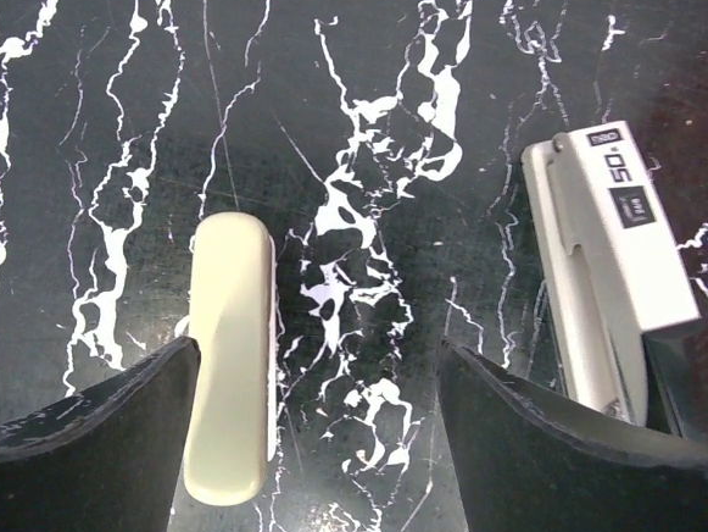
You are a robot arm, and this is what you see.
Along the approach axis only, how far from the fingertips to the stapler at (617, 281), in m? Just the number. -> 0.033
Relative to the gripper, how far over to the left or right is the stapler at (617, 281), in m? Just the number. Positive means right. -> +0.111
